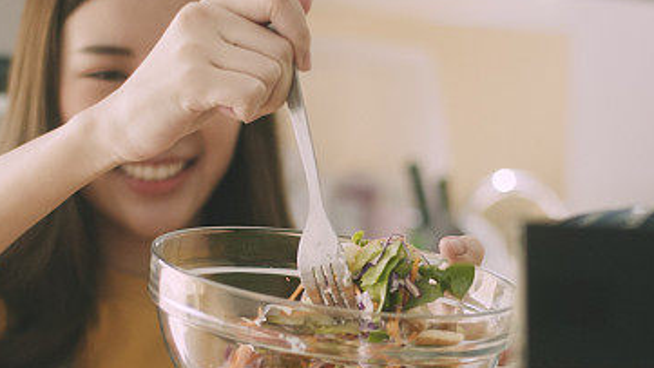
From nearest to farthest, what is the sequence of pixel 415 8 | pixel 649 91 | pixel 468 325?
pixel 468 325 → pixel 415 8 → pixel 649 91

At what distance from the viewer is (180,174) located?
1102 millimetres

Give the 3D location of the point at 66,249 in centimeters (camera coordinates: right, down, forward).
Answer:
(-23, 6, 115)

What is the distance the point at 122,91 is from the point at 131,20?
340 mm

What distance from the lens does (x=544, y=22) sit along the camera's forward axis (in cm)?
285

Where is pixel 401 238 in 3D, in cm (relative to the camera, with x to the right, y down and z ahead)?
(4, 3, 75)

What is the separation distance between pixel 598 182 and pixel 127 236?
6.72ft

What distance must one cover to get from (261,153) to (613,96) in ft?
6.74

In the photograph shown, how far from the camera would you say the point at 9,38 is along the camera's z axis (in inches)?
68.6

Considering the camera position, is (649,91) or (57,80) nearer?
(57,80)

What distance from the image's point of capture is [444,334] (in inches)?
25.4

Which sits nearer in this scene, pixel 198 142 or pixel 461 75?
pixel 198 142

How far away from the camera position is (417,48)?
270 cm

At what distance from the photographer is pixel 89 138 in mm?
788

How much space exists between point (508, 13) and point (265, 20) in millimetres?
2023

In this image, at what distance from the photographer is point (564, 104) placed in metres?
2.96

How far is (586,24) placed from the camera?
3058 mm

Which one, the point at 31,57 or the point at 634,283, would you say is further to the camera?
the point at 31,57

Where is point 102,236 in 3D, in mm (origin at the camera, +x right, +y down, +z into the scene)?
(-204, 48, 1199)

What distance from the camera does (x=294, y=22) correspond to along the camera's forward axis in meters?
0.74

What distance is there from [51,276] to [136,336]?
0.09 m

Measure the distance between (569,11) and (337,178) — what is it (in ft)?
2.66

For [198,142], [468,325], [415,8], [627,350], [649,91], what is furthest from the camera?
[649,91]
